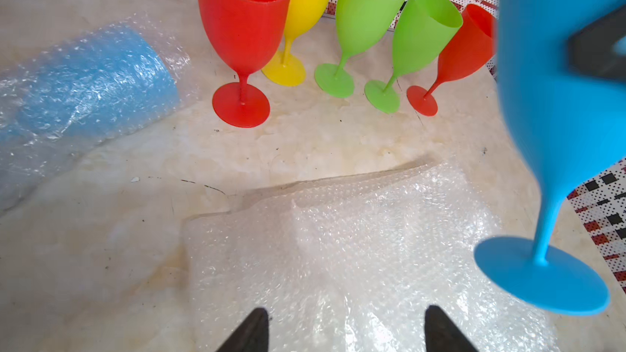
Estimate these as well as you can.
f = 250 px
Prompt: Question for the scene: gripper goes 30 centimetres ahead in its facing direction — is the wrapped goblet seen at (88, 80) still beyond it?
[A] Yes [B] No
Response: [B]

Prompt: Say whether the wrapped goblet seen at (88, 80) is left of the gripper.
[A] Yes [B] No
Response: [A]

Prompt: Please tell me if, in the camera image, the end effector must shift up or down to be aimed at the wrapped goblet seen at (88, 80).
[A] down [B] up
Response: [B]

